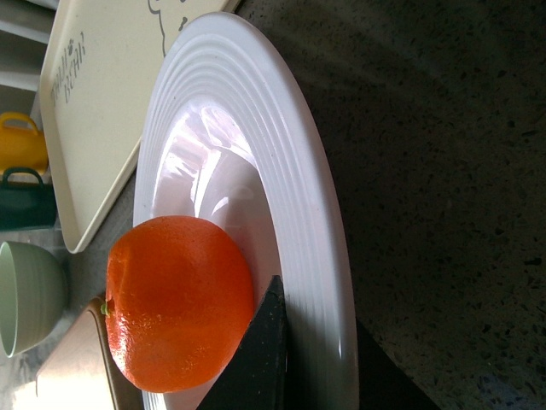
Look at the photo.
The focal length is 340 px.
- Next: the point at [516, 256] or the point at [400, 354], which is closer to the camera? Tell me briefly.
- Looks like the point at [516, 256].
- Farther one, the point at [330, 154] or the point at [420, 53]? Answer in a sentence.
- The point at [330, 154] is deeper.
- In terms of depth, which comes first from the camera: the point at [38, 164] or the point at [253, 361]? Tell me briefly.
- The point at [253, 361].
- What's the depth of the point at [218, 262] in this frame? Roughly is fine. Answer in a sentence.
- It's about 0.14 meters away.
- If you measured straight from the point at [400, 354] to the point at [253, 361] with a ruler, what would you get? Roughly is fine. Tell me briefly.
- ~0.08 meters
